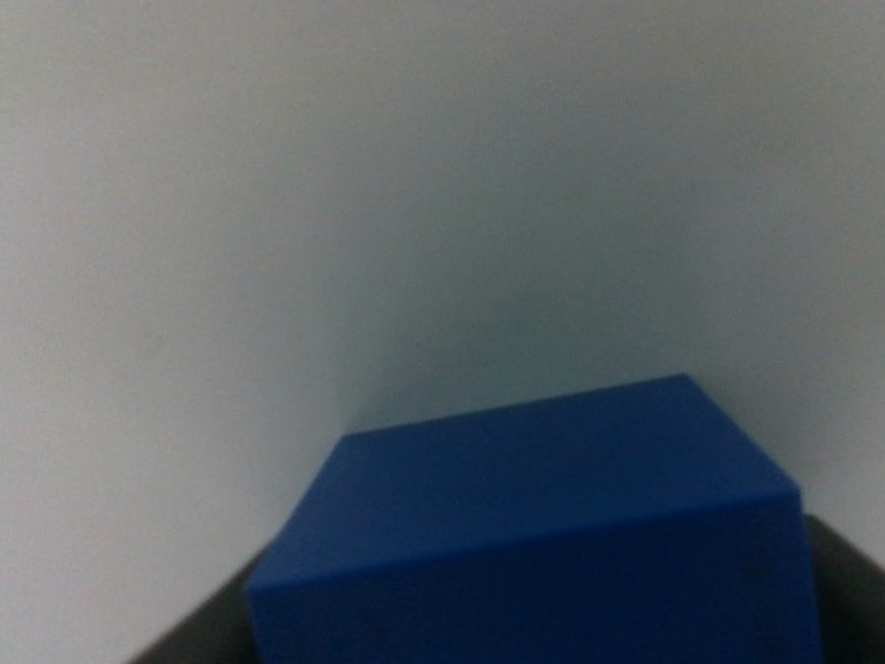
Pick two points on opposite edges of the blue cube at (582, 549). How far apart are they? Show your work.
Physical span ≈ 5.7 cm
Endpoints: (269, 549), (807, 549)
Apparent span = 807 − 269 = 538 px
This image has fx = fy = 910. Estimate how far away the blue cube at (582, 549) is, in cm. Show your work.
Depth = focal length × physical span / apparent span = 910 × 5.7 / 538 = 9.6 cm
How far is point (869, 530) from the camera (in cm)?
14.6
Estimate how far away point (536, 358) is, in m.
0.140
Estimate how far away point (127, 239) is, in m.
0.136
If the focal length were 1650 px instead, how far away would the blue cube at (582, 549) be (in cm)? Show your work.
Depth = focal length × physical span / apparent span = 1650 × 5.7 / 538 = 17.5 cm
